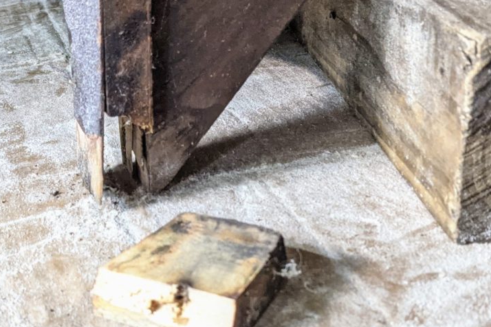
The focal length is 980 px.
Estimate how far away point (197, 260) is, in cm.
40.0
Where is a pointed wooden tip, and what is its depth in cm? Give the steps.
Position in the image: (91, 161)
Opposite edges: (78, 123), (99, 203)
Size in pixels = sqrt((99 - 78)^2 + (203 - 123)^2) = 83 px
Physical size: about 4.0 cm
Distance from the camera = focal length * physical size / size in pixels = 980 * 4.0 / 83 = 47.2 cm
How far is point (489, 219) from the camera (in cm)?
42.9
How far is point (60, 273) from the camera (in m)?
0.431
